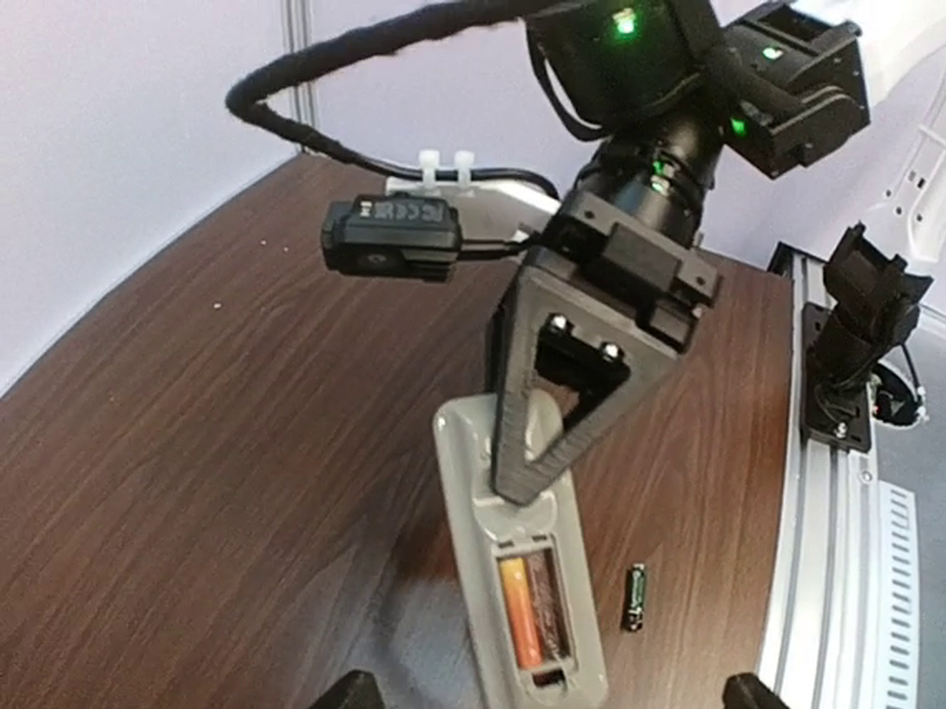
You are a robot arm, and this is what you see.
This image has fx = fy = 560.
Is the dark battery at <633, 623> a place that the orange battery at <515, 572> reaches by moving closer to the camera or farther from the camera? farther
Horizontally in the frame, is the hand to the right or left of the dark battery at <633, 623>? left
what side of the gripper is the orange battery at <515, 572> on, horizontally speaking, in this image? left
